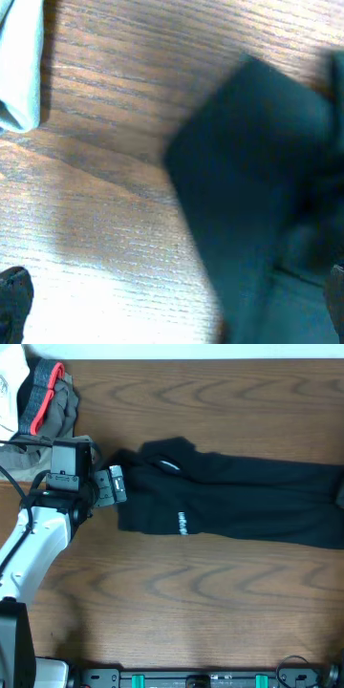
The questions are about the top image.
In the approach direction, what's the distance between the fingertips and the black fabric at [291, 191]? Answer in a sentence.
It's 100 millimetres.
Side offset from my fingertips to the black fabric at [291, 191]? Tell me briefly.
71 millimetres right or so.
